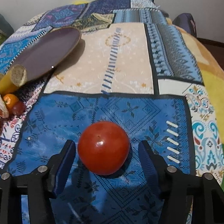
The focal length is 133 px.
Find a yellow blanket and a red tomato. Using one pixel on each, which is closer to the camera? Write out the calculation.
Yellow blanket: at (215, 88), depth ≈ 16.2 cm
Red tomato: at (103, 157), depth ≈ 10.0 cm
Depths: 10.0 < 16.2
Closer: red tomato
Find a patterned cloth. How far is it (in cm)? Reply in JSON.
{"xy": [120, 54], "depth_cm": 21.7}
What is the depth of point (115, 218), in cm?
9.1
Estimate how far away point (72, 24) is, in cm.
39.8
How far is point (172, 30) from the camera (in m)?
0.245
